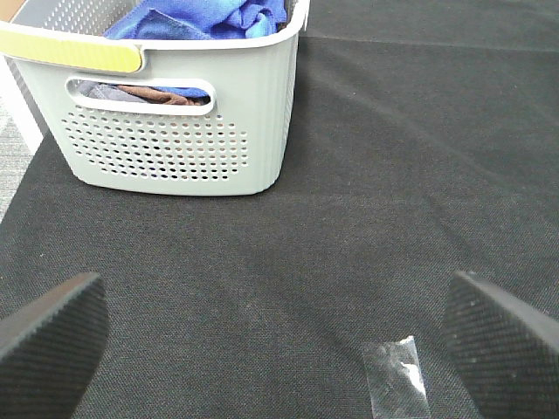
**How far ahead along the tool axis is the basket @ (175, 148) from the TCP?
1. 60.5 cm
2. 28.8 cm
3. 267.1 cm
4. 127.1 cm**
2. 28.8 cm

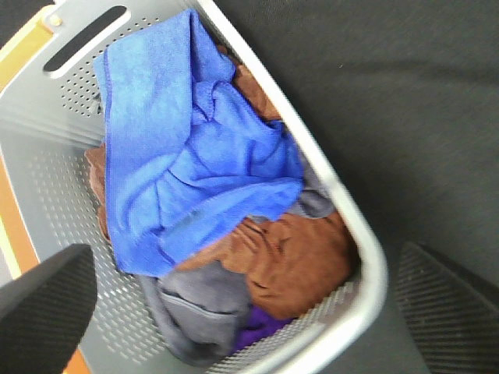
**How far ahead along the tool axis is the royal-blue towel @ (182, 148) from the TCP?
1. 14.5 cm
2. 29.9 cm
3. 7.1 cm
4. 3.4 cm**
2. 29.9 cm

